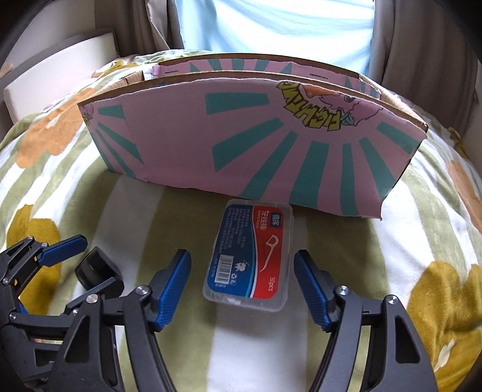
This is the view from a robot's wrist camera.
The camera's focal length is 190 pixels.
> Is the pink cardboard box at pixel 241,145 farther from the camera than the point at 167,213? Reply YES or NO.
NO
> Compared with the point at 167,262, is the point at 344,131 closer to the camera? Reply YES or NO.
YES
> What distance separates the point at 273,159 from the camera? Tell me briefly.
12.5 cm.
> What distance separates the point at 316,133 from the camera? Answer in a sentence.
That's 10.1 cm.
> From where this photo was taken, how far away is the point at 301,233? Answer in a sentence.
I'd say 14.6 cm.
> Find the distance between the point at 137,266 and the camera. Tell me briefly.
Close to 13.4 cm.
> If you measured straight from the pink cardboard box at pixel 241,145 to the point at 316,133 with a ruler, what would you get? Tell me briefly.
Around 5.1 cm.
